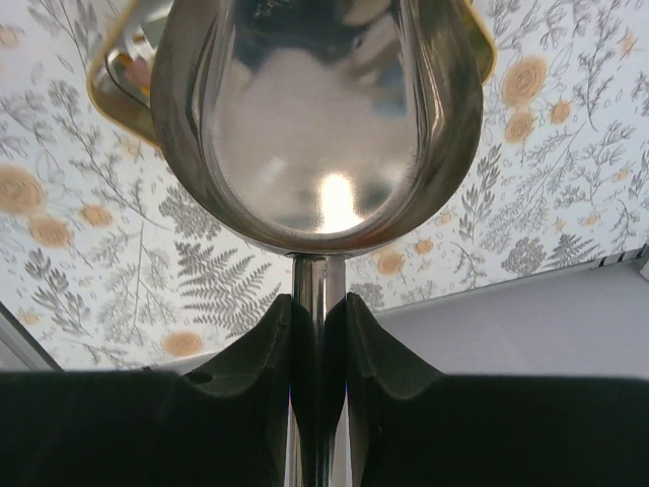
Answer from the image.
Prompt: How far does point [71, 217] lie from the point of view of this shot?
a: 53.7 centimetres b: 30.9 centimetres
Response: b

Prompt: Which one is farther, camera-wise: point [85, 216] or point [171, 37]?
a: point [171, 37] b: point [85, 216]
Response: b

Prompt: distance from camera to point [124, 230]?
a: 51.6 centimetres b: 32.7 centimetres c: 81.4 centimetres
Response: b

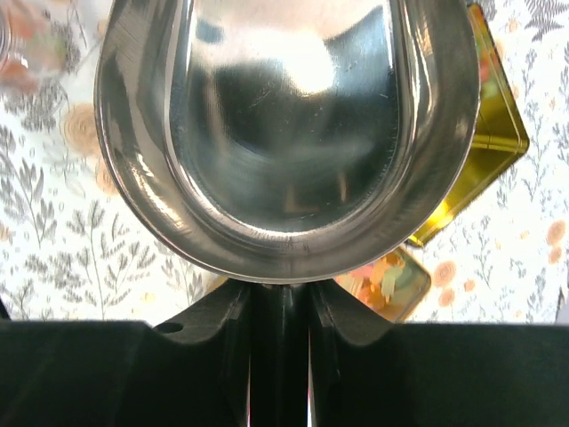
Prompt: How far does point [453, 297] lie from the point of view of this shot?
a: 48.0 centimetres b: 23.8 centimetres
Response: a

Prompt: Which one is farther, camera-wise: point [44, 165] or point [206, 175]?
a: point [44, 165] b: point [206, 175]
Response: a

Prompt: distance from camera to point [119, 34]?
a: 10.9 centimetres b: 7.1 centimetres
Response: a

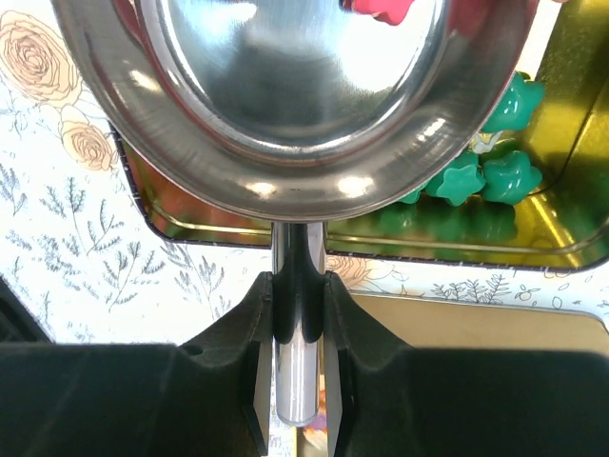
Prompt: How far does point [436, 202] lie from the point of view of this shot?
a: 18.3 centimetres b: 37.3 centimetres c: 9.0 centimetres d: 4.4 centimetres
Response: a

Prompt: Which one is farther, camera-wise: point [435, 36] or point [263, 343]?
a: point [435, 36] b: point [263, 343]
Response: a

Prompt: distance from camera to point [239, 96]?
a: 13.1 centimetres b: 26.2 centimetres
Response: a

